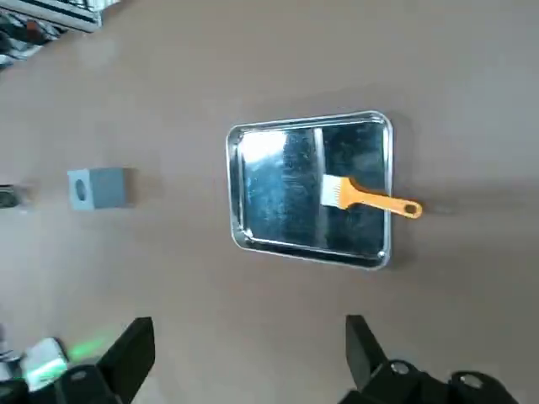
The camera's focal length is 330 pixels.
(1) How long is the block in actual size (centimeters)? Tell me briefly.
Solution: That's around 12.7 cm.
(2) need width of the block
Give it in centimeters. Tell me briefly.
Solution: 8.6 cm wide.
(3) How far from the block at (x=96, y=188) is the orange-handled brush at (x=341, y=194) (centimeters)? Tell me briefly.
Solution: Estimated: 53.9 cm.
